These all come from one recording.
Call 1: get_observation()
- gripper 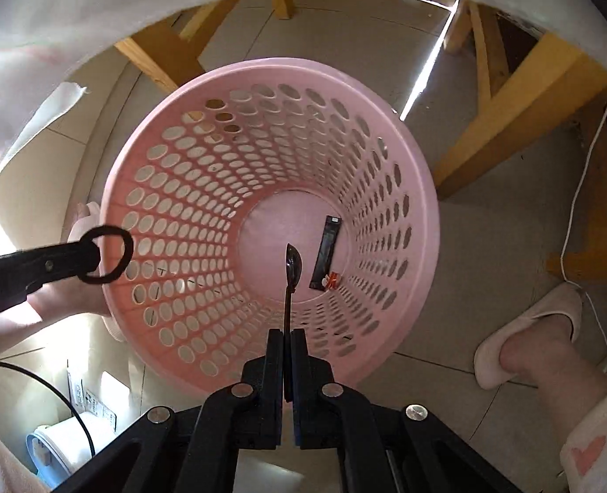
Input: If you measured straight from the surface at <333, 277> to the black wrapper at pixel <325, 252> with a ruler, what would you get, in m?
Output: 0.036 m
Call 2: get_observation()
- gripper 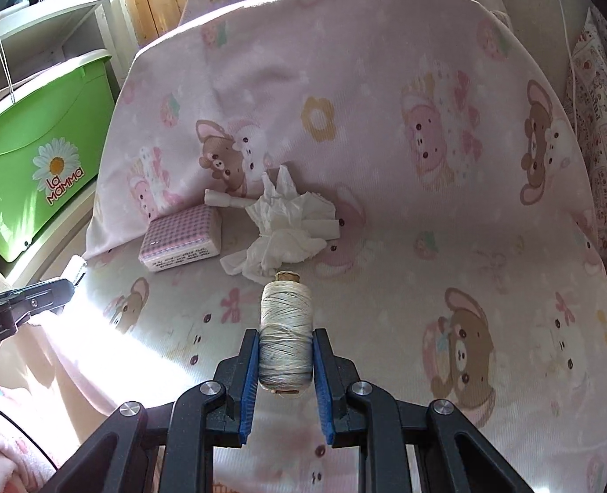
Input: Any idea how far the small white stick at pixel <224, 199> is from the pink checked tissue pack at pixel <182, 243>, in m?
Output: 0.055 m
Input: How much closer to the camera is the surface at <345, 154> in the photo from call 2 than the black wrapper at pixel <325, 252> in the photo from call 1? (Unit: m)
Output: 0.167 m
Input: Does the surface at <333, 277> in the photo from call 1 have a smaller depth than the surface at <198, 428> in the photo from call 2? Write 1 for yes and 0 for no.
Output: 0
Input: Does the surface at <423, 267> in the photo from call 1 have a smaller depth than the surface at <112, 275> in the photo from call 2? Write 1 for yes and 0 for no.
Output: 1
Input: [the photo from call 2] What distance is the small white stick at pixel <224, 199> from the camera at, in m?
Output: 0.235 m
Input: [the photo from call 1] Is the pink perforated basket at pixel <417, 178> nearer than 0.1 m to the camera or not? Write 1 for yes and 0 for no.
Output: 0
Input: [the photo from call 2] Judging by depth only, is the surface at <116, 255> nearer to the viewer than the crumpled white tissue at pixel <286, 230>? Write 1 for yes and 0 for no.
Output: 0
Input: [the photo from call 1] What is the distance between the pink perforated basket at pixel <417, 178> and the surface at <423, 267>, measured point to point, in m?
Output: 0.052 m
